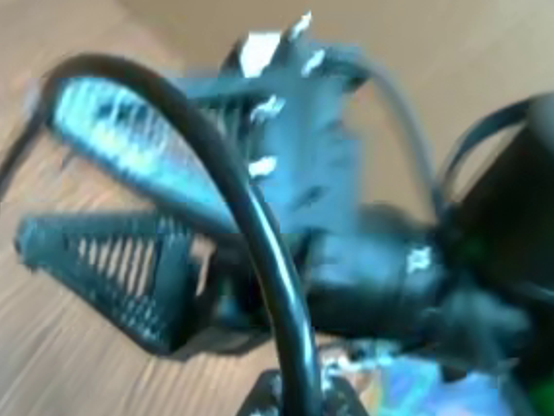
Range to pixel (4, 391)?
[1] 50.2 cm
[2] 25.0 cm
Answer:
[1]
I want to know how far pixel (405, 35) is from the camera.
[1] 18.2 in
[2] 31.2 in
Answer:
[2]
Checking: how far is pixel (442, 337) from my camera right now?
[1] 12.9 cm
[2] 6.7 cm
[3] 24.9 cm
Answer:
[3]
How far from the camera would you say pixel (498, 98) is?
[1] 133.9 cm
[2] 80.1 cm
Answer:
[2]
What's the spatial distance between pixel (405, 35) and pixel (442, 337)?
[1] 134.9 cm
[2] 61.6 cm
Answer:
[2]
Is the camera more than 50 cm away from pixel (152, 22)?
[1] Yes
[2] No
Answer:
[1]
